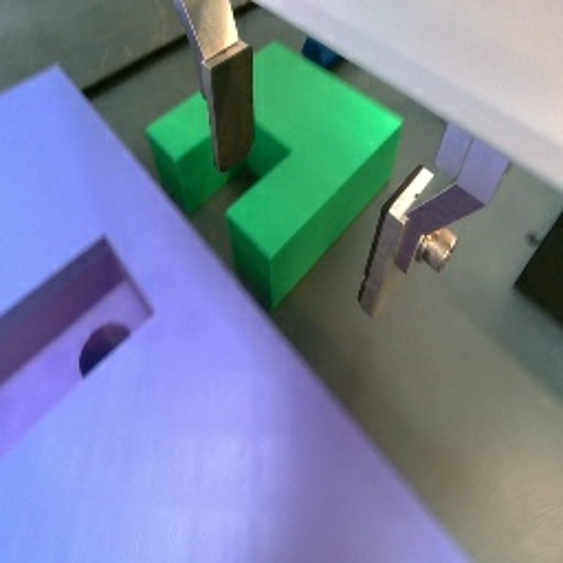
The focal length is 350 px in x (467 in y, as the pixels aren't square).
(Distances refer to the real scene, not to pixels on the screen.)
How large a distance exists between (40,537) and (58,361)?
54 mm

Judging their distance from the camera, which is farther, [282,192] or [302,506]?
[282,192]

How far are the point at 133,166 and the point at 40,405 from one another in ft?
0.236

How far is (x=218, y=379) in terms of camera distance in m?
0.093

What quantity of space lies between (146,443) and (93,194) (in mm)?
78

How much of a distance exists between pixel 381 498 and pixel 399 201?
2.56 inches

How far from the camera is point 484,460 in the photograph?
133 mm

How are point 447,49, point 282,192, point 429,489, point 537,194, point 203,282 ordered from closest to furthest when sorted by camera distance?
point 447,49
point 203,282
point 429,489
point 282,192
point 537,194

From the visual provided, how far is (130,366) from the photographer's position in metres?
0.096

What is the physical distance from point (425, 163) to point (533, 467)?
0.136m

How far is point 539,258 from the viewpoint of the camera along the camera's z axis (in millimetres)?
153

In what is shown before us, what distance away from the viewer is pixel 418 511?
77mm

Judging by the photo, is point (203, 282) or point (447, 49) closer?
point (447, 49)

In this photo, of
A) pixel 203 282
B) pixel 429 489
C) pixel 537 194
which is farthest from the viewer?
pixel 537 194

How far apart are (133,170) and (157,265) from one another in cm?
4.0

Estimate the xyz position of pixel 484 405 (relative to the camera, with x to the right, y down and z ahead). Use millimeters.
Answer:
(88, 38, 143)

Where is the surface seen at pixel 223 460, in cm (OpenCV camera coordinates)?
(-1.3, 3.2, 8.4)

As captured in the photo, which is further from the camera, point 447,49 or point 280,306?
point 280,306

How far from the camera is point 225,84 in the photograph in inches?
5.88

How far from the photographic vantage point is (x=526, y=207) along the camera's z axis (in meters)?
0.194

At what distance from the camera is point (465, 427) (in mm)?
139

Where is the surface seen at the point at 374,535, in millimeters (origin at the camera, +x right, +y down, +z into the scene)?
(22, 42, 76)

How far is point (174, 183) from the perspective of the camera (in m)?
0.191
